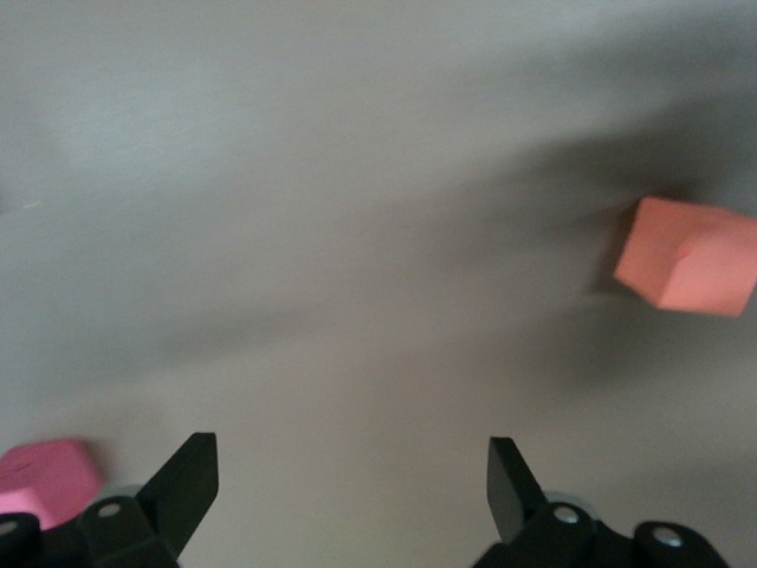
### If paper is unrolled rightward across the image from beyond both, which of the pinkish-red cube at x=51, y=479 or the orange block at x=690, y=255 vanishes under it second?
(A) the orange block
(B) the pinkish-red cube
(A)

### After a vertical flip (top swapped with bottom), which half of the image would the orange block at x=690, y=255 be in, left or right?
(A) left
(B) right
(B)

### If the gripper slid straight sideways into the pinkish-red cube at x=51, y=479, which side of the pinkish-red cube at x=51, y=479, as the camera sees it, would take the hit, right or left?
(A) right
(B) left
(A)

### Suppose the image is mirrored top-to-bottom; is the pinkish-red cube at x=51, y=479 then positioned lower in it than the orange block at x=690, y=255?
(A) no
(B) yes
(A)

